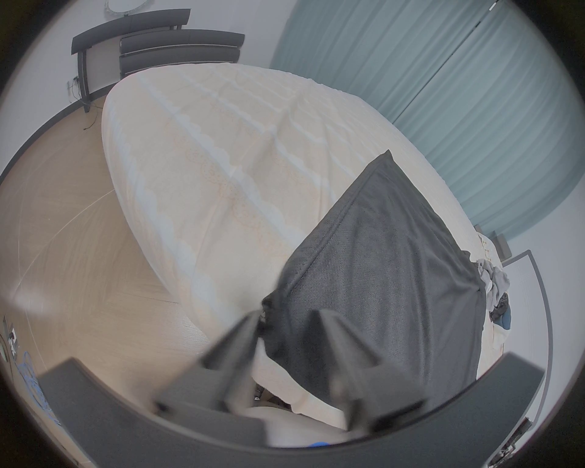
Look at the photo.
**Question:** What's the depth of the surface at <228, 200> in this frame? Round it.
**Answer:** 5 inches.

**Question:** Estimate depth: the surface at <207, 193>. Round it.
**Answer:** 5 inches.

**Question:** Quick one: depth of the surface at <281, 179>? Round it.
**Answer:** 6 inches.

**Question:** I'd like to know the distance between the surface at <176, 227> and the surface at <307, 289>. Round it.
**Answer:** 4 inches.

**Question:** Quick one: depth of the surface at <307, 289>? Round it.
**Answer:** 4 inches.

**Question:** How far into the scene is the surface at <176, 227>, counting from the camera? Round it.
**Answer:** 4 inches.

**Question:** distance camera the surface at <303, 277>
Round it.
**Answer:** 4 inches.

